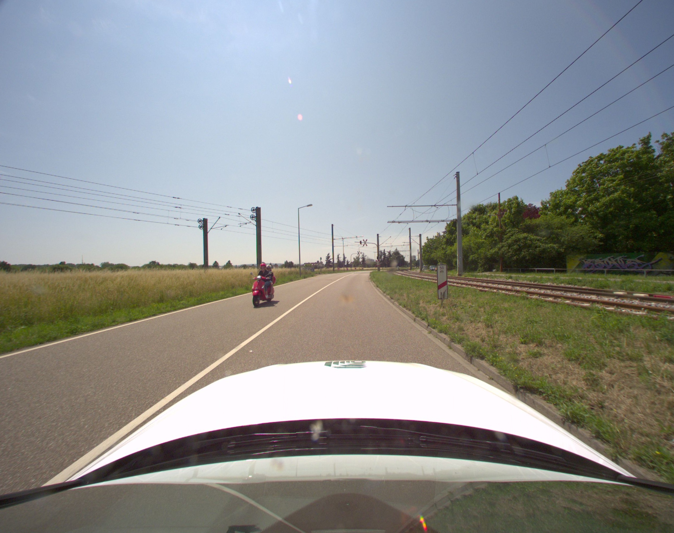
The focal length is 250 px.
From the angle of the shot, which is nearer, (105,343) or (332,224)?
(105,343)

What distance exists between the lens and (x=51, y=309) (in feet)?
22.9

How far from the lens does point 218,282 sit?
1488 cm

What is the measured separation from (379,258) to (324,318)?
4278 cm

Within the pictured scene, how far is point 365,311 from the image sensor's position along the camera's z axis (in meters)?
8.33

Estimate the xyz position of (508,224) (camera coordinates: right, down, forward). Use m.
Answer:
(20.80, -4.98, 31.39)

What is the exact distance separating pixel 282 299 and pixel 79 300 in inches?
254

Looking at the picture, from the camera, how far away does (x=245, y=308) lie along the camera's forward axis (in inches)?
357

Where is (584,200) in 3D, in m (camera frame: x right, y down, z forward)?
(27.05, -7.08, 28.13)

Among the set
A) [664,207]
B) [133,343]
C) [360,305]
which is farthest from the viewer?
[664,207]

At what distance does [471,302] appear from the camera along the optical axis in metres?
6.69

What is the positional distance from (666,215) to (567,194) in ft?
30.2

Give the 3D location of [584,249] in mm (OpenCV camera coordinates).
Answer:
(28784, -1819, 29900)

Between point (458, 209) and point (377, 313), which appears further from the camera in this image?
point (458, 209)

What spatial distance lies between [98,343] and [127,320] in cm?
237

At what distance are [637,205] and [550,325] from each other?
37.6 metres

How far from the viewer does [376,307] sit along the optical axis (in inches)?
358

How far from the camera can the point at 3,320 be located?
19.3 feet

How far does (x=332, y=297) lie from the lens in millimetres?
12083

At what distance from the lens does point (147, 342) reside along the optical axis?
5106 millimetres

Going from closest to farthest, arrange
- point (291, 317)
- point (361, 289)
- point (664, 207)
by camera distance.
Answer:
point (291, 317) < point (361, 289) < point (664, 207)

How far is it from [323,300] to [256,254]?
1659cm

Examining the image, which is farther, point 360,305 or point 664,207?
point 664,207
